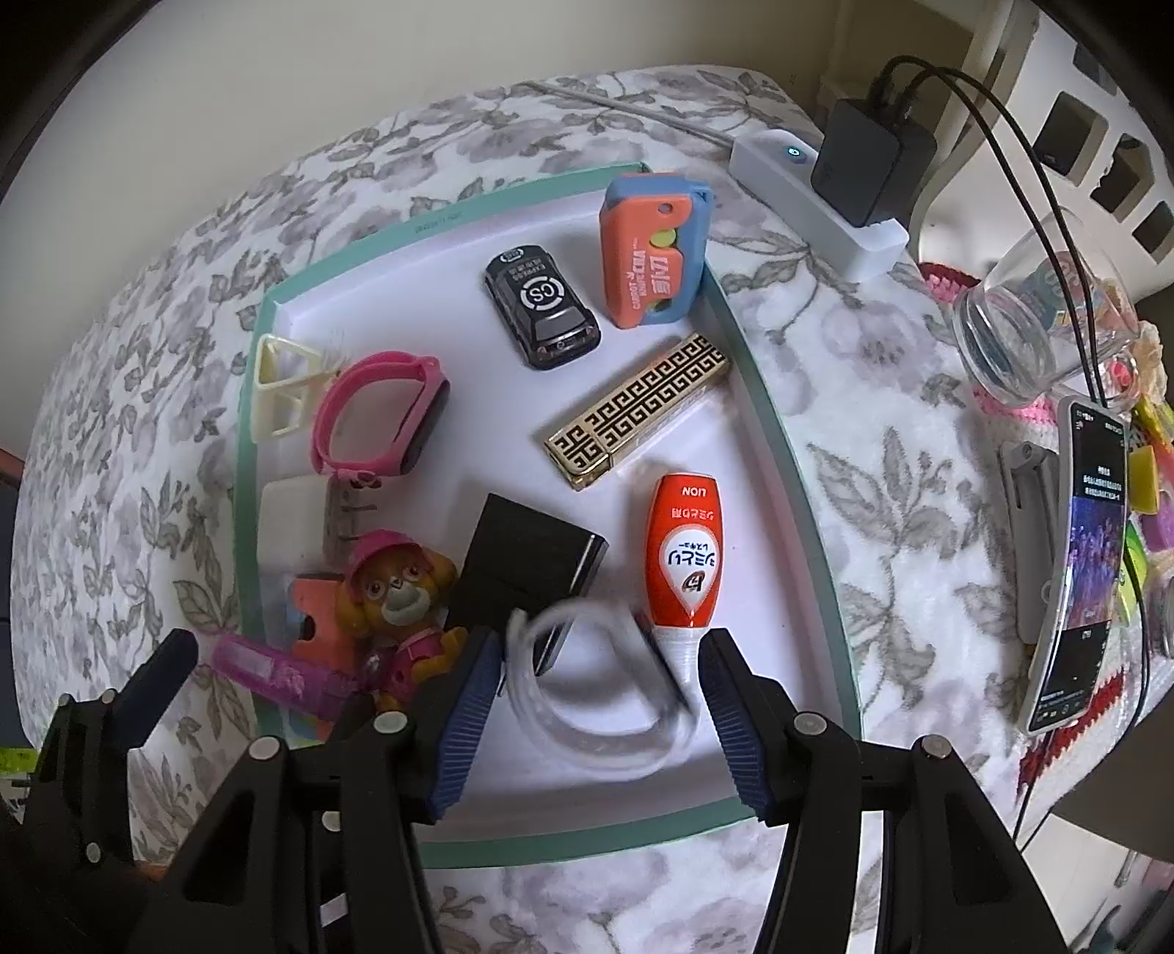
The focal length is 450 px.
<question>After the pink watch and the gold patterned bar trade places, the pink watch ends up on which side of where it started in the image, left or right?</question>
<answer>Right.</answer>
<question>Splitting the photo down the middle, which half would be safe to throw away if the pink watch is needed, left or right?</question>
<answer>Right.</answer>
